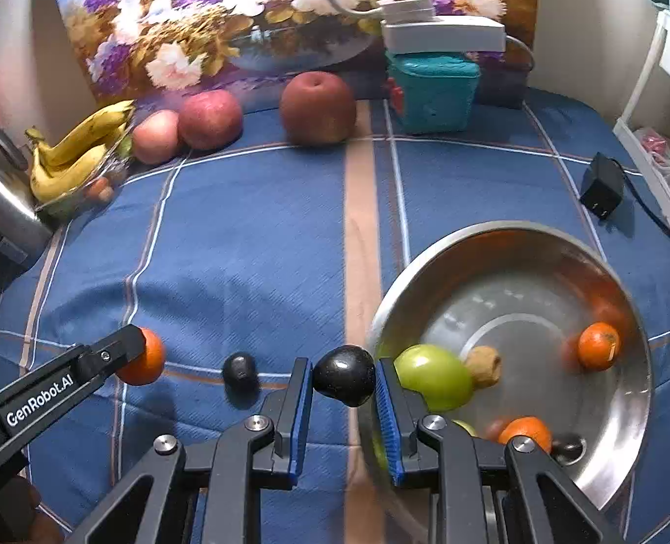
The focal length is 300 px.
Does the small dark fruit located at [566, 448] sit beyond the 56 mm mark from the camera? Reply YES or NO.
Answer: YES
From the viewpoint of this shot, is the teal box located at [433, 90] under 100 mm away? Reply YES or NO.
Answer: NO
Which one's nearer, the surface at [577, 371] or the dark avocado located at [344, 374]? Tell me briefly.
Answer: The dark avocado located at [344, 374] is nearer the lens.
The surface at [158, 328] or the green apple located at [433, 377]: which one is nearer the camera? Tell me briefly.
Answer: The closer one is the green apple located at [433, 377].
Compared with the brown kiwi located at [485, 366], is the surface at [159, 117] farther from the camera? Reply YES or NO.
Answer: YES
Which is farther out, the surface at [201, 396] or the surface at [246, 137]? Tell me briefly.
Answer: The more distant is the surface at [246, 137].
